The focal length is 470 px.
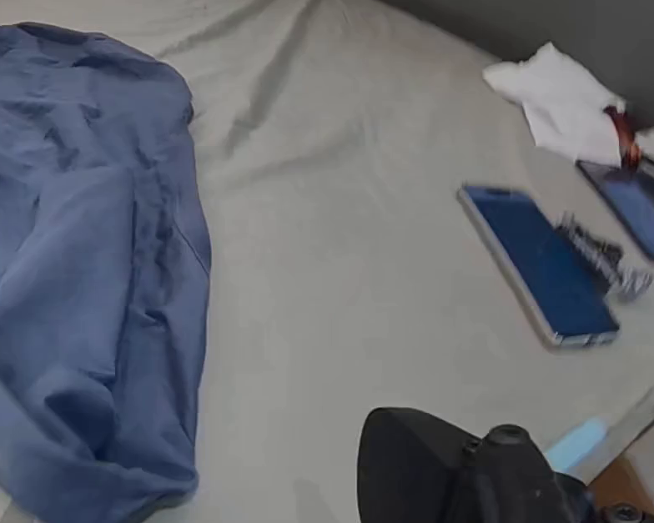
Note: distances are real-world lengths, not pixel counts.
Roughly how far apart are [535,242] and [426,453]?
295 mm

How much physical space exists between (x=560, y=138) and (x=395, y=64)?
0.23 metres

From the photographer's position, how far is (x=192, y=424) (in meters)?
0.18

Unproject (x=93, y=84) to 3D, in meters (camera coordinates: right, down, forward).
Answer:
(-0.206, -0.162, 0.372)

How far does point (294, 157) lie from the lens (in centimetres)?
36.3

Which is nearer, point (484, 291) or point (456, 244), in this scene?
point (484, 291)

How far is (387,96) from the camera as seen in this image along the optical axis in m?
0.50

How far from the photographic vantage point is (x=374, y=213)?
1.088ft

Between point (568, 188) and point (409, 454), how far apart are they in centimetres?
42.3

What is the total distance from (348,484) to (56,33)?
1.657 ft

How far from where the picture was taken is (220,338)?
8.77 inches

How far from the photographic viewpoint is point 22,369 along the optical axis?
141 mm

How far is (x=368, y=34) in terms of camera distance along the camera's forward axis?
696 millimetres

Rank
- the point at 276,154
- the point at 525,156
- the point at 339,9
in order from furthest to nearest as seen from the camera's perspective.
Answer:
the point at 339,9, the point at 525,156, the point at 276,154

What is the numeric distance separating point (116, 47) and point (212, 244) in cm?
28.4

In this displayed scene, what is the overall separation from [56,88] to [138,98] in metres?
0.09

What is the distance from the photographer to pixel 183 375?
0.19 metres

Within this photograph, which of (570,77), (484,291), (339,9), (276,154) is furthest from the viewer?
(339,9)

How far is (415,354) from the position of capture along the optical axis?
0.25 metres

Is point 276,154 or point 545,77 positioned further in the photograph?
point 545,77

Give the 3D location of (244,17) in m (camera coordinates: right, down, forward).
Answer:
(-0.109, -0.372, 0.654)

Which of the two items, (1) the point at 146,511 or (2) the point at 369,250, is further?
(2) the point at 369,250

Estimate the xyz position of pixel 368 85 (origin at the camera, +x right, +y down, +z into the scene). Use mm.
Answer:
(54, -194, 516)
